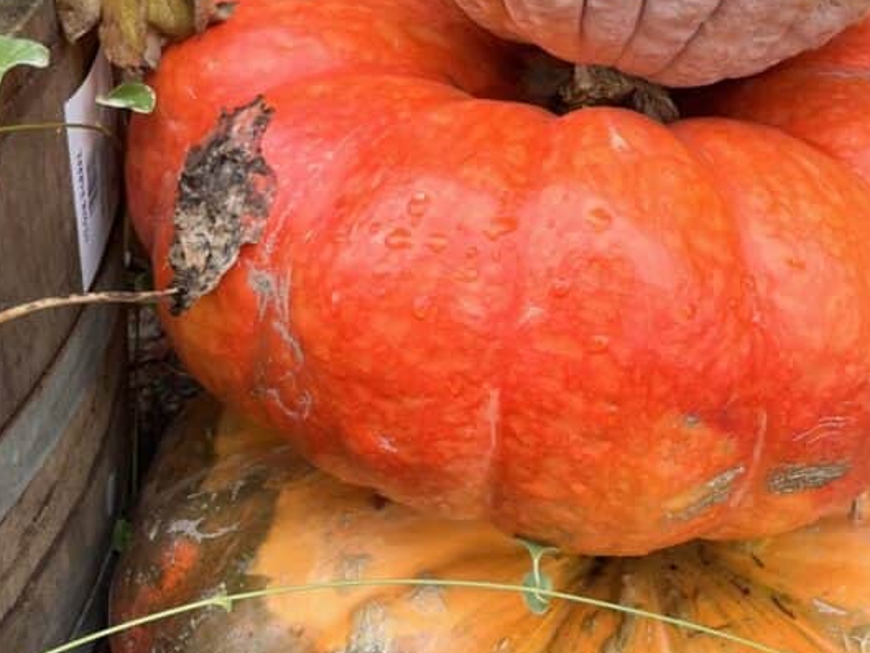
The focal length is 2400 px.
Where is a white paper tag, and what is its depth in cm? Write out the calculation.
Position in the image: (92, 170)
Edge pixels: (89, 290), (96, 56)
Apparent span = sqrt((96 - 89)**2 + (290 - 56)**2) = 234 px
Real span ~ 10.9 cm
Depth = focal length * real span / apparent span = 2400 * 10.9 / 234 = 111.8 cm
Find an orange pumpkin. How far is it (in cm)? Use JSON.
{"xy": [558, 254], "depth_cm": 100.9}
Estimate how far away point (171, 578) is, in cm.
117.0
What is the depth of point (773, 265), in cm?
103.7
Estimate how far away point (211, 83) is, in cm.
110.1
